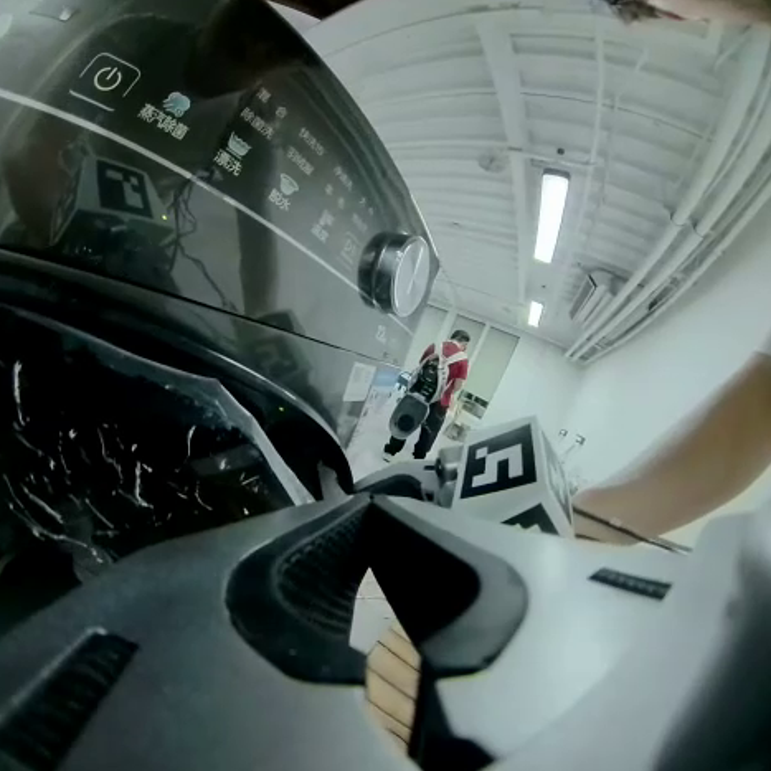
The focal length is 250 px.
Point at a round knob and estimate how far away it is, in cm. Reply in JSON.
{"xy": [393, 274], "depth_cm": 16.4}
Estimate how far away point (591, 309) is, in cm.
259.7
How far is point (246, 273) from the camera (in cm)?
9.8
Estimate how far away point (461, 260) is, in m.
3.641
